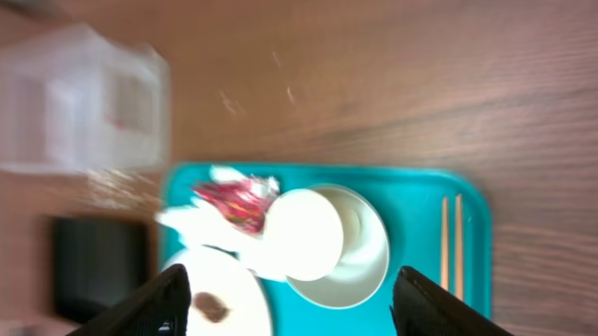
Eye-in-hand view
Question: Is the camera more than 50 centimeters away from the small bowl at (x=365, y=254)? Answer yes or no.
Answer: No

Question: Can you see the white cup? Answer yes or no.
Answer: Yes

Question: Camera distance of point (x=67, y=53) (cm)?
Answer: 57.6 centimeters

